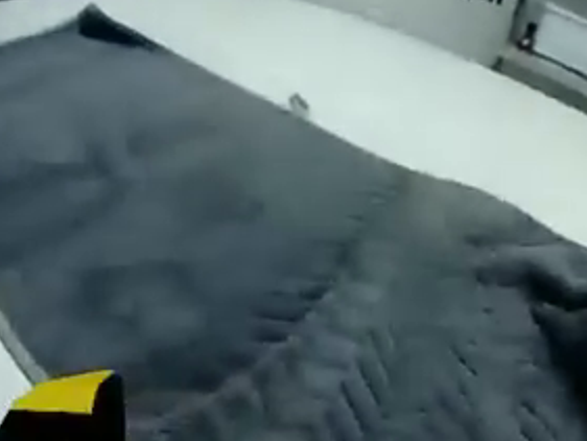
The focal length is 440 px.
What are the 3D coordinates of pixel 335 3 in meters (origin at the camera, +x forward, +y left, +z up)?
(2.629, -0.241, 1.416)

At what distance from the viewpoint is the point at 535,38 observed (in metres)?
1.843

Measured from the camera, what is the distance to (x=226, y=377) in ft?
0.611

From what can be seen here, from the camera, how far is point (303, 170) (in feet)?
1.128

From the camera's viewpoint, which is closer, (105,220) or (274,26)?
(105,220)

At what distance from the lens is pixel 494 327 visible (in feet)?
0.765

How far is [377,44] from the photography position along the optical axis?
32.16 inches

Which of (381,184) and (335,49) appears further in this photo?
(335,49)

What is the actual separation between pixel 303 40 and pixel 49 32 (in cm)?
42.1

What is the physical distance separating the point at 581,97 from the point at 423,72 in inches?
77.39

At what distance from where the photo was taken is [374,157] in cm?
39.1

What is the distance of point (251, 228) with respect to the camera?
0.898ft

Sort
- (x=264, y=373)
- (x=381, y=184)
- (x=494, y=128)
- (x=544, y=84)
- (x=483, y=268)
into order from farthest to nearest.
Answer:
(x=544, y=84) > (x=494, y=128) > (x=381, y=184) > (x=483, y=268) > (x=264, y=373)

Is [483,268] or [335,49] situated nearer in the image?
[483,268]

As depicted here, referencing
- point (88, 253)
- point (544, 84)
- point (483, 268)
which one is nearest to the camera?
point (88, 253)

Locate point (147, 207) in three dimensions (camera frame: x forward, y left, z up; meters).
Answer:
(0.271, 0.094, 0.007)

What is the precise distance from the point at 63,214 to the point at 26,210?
0.027 meters

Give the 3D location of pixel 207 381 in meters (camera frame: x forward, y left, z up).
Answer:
(0.183, 0.039, -0.070)

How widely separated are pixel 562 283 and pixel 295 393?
0.189 m

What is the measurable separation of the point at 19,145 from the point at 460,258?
338mm

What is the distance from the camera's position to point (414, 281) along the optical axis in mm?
258

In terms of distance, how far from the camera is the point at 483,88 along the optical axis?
0.736 m

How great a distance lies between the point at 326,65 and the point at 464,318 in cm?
47.4
